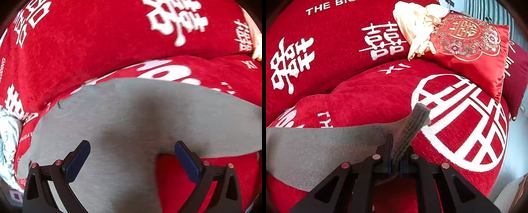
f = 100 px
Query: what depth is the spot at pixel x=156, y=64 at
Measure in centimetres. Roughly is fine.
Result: 25 cm
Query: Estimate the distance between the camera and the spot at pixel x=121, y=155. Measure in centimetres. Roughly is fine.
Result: 14 cm
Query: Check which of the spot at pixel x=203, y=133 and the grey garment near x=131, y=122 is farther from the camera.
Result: the grey garment near x=131, y=122
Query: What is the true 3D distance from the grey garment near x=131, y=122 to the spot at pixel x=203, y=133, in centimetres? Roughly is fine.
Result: 12 cm
